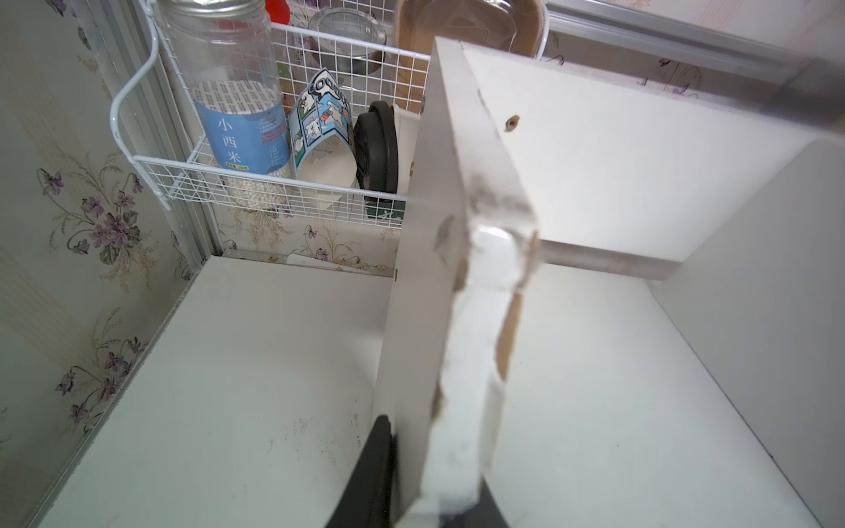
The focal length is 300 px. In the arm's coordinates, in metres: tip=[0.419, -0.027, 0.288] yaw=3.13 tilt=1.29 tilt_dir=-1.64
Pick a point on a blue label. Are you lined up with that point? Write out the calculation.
Blue label: at (236, 114)
Spot straight below the gripper: (417, 427)
Gap right in the picture ≈ -0.130 m
Gap up in the picture ≈ 0.181 m
Picture right, in the arm's axes = (cos(yaw), sin(yaw)) = (cos(3.13), sin(3.13)) = (-1.000, 0.012)
Picture up, in the arm's axes = (-sin(yaw), cos(yaw)) = (-0.012, -1.000)
Move = gap right · picture right + gap up · picture up = -0.130 · (-1.000, 0.012) + 0.181 · (-0.012, -1.000) = (0.128, -0.183) m
New position = tip + move = (0.419, -0.027) + (0.128, -0.183) = (0.547, -0.210) m
Length of the move = √(0.128² + (-0.183)²) = 0.223 m
Lined up (within 0.02 m)? 0.223 ≥ 0.02, so no
